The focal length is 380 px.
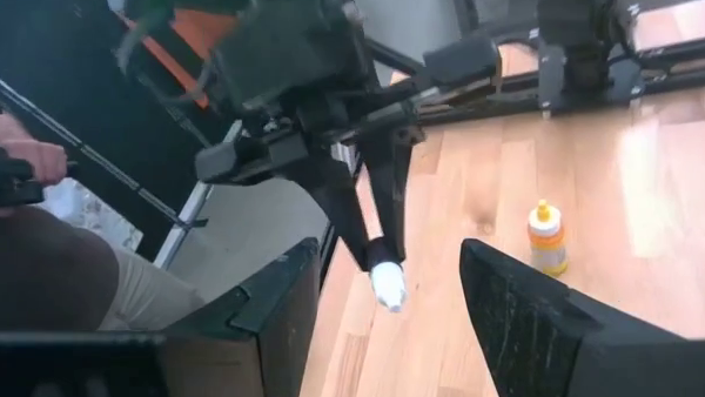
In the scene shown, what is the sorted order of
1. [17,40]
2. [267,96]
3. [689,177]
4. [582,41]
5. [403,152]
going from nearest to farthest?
[267,96], [403,152], [689,177], [582,41], [17,40]

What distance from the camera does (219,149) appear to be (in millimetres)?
233

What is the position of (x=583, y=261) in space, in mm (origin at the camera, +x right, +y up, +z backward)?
(258, -70, -418)

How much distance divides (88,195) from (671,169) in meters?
1.913

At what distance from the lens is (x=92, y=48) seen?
169.0 centimetres

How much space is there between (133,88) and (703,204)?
212.3 centimetres

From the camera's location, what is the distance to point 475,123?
618 mm

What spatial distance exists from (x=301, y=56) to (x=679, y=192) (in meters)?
0.466

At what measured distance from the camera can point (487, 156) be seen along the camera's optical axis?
0.566m

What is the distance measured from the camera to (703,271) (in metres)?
0.364

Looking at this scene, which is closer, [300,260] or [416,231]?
[300,260]

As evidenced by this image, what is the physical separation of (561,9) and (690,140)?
220 mm

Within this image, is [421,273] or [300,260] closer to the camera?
[300,260]

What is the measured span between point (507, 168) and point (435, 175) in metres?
0.105

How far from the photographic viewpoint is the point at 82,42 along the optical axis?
1658 mm

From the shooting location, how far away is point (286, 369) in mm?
77

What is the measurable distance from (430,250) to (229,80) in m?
0.392

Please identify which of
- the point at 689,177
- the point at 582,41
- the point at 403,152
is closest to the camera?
the point at 403,152

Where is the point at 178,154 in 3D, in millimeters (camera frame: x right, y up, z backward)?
(-946, 239, -2049)

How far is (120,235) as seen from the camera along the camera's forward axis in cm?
172.9

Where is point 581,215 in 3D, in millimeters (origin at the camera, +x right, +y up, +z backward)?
(275, -21, -451)

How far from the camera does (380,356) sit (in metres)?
0.454

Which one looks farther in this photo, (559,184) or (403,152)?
(559,184)
